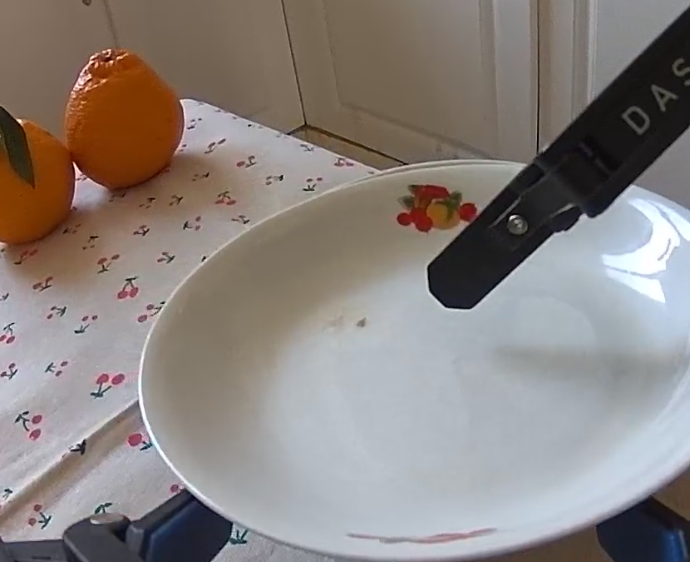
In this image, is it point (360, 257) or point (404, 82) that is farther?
point (404, 82)

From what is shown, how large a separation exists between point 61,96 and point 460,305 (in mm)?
1080

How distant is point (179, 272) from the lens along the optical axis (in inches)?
12.55

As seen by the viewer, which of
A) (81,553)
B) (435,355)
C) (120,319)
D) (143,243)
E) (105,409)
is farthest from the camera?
(143,243)

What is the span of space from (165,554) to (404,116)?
1134mm

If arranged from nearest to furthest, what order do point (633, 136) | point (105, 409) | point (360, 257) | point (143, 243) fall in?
point (633, 136)
point (360, 257)
point (105, 409)
point (143, 243)

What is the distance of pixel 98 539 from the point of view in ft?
0.29

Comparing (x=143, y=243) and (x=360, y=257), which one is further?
(x=143, y=243)

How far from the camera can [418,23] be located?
994mm

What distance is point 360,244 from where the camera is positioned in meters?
0.23

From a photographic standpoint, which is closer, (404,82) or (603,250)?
(603,250)

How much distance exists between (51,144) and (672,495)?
38.3 centimetres

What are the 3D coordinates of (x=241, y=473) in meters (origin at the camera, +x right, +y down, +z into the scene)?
(-0.024, 0.044, 0.137)

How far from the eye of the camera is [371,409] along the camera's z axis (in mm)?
170

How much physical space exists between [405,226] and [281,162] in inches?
7.06

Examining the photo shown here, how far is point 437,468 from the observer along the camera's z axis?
0.494 ft

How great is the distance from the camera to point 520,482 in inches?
5.60

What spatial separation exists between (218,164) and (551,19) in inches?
24.32

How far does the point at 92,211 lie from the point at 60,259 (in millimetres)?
50

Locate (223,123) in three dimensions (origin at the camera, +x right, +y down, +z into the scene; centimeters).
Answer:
(-9.3, -11.9, 45.4)

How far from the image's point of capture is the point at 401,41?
1.06 meters

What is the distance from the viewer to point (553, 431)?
0.500ft

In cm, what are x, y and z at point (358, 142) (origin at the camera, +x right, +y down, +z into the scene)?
(2.6, -29.8, 131.9)
